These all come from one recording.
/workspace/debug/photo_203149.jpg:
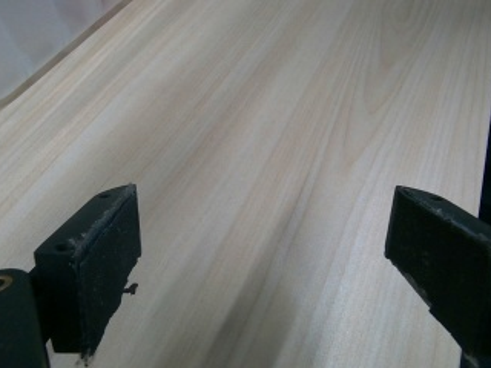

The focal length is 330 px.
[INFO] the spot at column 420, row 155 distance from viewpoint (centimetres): 18.2
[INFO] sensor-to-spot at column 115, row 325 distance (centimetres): 12.1
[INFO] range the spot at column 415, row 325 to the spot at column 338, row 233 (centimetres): 4.8
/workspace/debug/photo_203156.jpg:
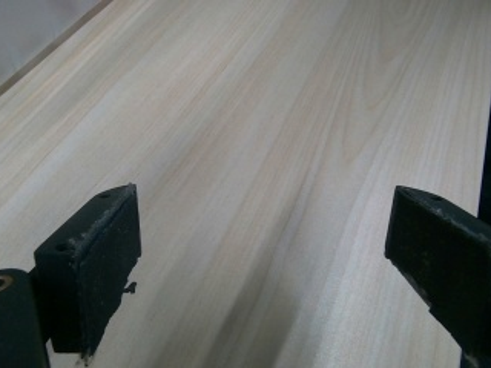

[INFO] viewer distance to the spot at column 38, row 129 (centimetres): 14.5
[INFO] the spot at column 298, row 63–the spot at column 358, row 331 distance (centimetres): 14.2
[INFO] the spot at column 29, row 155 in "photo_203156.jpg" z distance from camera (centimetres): 13.9
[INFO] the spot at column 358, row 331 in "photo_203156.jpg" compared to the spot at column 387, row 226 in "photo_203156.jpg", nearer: spot at column 358, row 331 in "photo_203156.jpg"
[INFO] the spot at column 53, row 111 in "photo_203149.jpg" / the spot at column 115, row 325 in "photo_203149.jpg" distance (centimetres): 10.5
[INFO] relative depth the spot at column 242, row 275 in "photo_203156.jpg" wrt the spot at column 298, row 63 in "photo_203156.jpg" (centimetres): -5.8
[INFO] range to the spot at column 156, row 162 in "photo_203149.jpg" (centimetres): 15.5
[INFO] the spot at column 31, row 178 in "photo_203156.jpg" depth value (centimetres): 13.5
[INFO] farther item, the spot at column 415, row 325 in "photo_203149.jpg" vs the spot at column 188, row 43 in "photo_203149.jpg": spot at column 188, row 43 in "photo_203149.jpg"
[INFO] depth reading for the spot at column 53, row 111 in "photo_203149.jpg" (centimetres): 15.7
